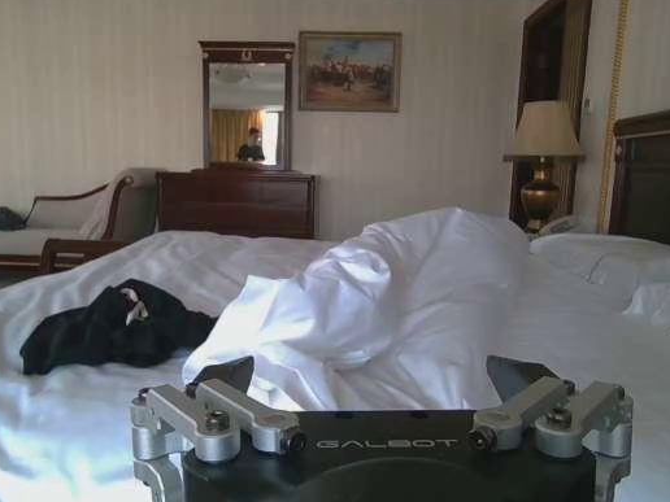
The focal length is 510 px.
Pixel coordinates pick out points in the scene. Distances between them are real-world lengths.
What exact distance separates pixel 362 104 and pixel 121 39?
2005 millimetres

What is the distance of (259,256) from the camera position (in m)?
1.76

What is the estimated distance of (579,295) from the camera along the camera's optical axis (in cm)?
153.8

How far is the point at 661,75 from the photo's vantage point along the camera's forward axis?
6.912 ft

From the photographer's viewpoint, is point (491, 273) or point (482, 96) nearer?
point (491, 273)

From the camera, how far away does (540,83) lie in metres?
3.79

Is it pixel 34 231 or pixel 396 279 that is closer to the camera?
pixel 396 279

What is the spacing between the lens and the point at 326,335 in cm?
62.9

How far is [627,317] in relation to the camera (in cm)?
130.2

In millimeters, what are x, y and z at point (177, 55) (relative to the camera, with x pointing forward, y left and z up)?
(4088, 1263, 1573)

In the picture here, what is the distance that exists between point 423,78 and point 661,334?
10.751 ft

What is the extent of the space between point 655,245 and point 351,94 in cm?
275.8

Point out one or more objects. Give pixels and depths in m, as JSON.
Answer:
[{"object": "T-shirt", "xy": [114, 324], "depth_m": 0.913}, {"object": "duvet", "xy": [394, 301], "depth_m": 0.728}]

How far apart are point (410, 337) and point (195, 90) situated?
381.1cm

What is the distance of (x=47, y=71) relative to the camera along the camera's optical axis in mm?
4148

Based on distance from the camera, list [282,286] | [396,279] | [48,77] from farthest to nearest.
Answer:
[48,77] > [396,279] > [282,286]

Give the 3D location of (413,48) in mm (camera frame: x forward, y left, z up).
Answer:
(4007, -622, 1603)

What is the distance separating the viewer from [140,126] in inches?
164.69
